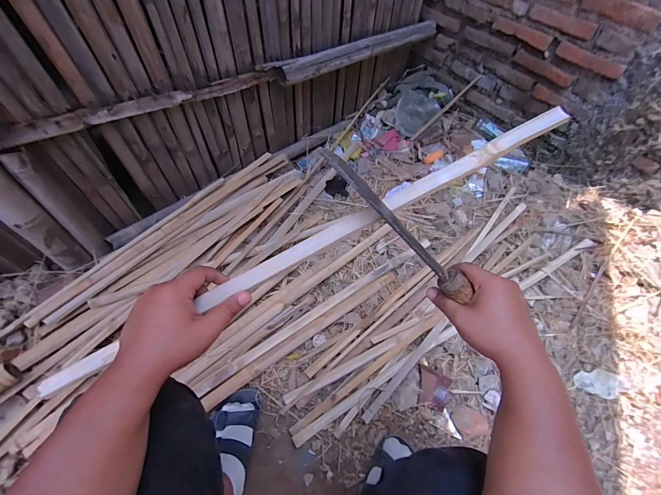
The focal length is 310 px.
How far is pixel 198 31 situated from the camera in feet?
2.53

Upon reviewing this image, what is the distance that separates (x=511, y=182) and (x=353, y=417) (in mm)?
1039

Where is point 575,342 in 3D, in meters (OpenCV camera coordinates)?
(0.670, 0.260, 0.852)

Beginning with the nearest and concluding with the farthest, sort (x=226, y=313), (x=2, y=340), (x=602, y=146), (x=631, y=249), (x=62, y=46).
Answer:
(x=226, y=313) → (x=62, y=46) → (x=2, y=340) → (x=631, y=249) → (x=602, y=146)

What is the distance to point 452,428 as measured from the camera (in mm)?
719

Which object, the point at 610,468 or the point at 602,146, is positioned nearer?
the point at 610,468

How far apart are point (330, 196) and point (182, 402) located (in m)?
0.84

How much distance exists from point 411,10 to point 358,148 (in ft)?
1.99

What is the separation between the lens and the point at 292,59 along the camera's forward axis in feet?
3.12

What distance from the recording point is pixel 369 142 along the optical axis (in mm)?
1296

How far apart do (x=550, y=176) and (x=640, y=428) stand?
0.90m

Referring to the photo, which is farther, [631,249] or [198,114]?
[631,249]

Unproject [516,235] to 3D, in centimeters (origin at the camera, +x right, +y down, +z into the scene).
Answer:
(62.8, -4.1, 105.1)

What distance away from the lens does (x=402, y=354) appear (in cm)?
81.0

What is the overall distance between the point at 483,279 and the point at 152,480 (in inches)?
15.98

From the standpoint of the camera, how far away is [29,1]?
0.56m

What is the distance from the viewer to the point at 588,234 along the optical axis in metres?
1.06

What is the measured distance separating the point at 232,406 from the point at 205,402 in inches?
2.45

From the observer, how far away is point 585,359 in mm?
824

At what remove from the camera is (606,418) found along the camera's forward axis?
778 millimetres

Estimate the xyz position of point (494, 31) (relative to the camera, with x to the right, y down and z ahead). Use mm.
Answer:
(659, -866, 1252)

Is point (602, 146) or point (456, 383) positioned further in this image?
point (602, 146)

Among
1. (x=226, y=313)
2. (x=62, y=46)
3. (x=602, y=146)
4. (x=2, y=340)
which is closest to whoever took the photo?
(x=226, y=313)
